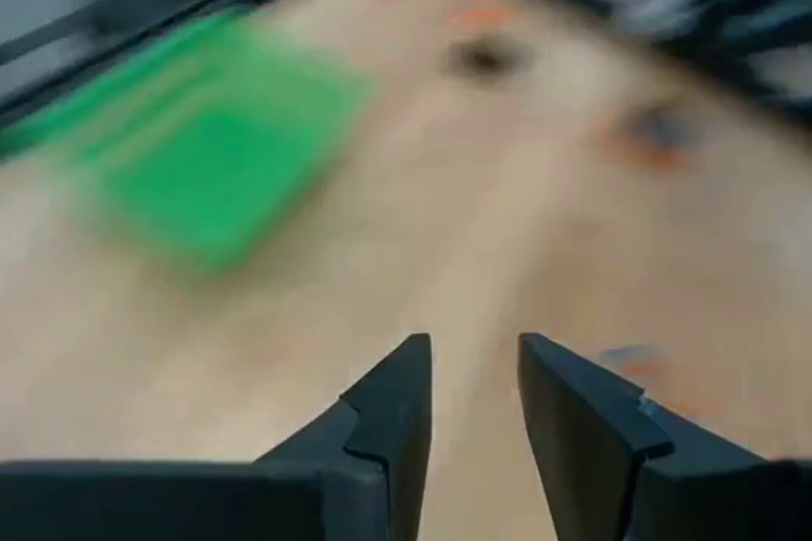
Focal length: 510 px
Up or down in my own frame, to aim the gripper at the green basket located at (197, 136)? Up.
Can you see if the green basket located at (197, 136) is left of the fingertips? Yes.
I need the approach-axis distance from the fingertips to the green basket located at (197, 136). Roughly 24.7 cm.
